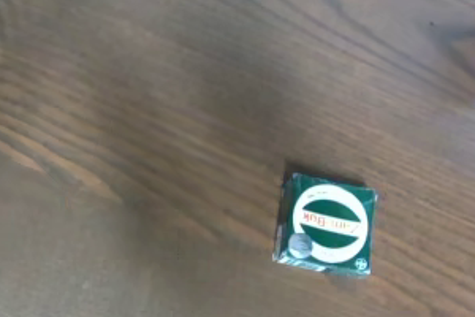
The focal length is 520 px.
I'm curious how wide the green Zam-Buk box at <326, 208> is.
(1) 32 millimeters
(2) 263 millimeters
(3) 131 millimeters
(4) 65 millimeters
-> 4
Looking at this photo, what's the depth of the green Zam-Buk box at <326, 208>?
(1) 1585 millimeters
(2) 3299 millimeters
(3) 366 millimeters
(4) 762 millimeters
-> 3
